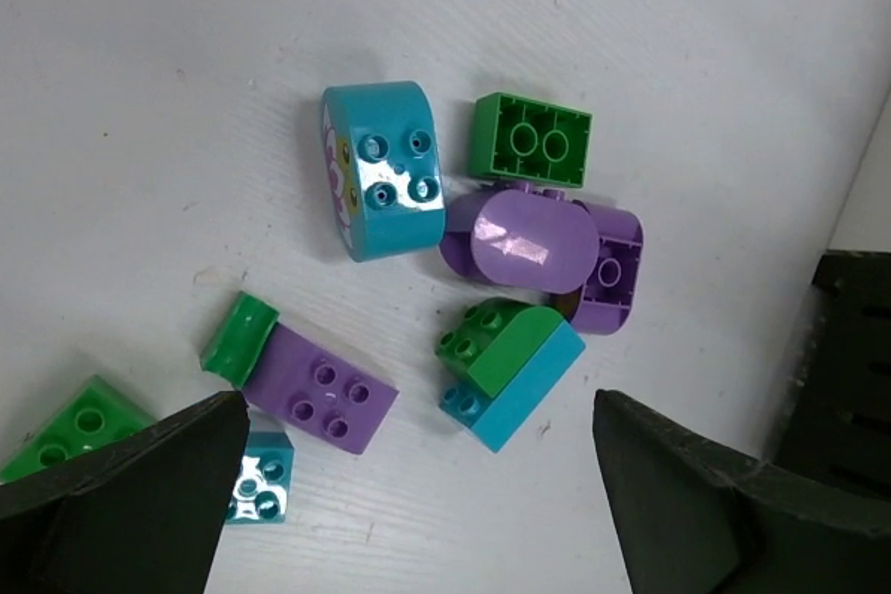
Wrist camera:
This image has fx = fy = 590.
Question: Moving the green lego at pixel (526, 138) only sideways to close the gap with the blue lego at pixel (379, 141), does it go left or right?
A. left
B. right
Answer: A.

Question: If a sheet slid horizontally across the camera's lens and covered the blue lego at pixel (379, 141) before the green lego at pixel (526, 138), which side did it come in from, right or left?
A. right
B. left
Answer: B.

Question: If a gradient fades the image to black at its top edge, which of the green brick at pixel (502, 332) or the green lego at pixel (526, 138) would be dimmed more?
A. the green brick
B. the green lego
Answer: B.

